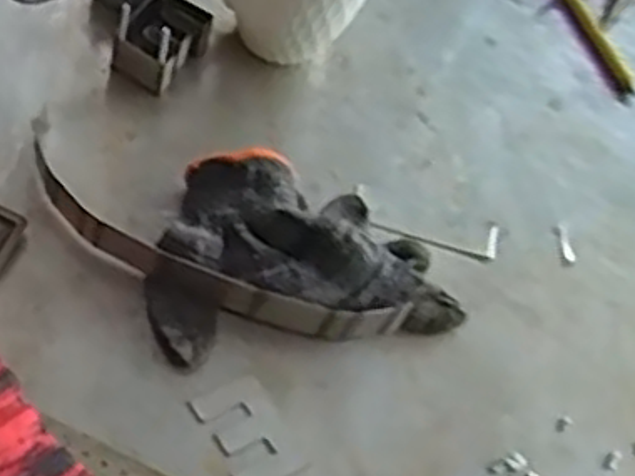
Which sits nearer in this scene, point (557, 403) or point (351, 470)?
point (351, 470)

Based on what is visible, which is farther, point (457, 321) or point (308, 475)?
point (457, 321)

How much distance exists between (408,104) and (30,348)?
11.04 inches

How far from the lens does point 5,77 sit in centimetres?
56.3

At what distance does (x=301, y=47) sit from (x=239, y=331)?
18.5 cm

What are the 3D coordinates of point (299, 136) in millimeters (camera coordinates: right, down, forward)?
(-12, -60, 596)

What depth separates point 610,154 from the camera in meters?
0.656

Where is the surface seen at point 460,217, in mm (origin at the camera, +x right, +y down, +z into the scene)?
(75, -12, 591)

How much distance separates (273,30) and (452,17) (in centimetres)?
15.1

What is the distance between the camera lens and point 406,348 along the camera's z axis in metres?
0.535

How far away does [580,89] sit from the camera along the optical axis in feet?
2.224

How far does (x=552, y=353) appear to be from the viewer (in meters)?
0.564

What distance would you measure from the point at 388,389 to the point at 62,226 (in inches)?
7.42

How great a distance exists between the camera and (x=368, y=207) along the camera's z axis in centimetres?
57.6

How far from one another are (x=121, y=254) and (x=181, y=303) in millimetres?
40

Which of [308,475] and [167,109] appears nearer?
[308,475]

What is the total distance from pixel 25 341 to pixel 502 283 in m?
0.263

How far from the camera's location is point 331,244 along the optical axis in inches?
20.46

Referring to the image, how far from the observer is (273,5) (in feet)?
1.894

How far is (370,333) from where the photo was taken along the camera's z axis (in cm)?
53.2

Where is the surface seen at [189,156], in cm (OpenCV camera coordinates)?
(-7.3, -4.7, 56.1)
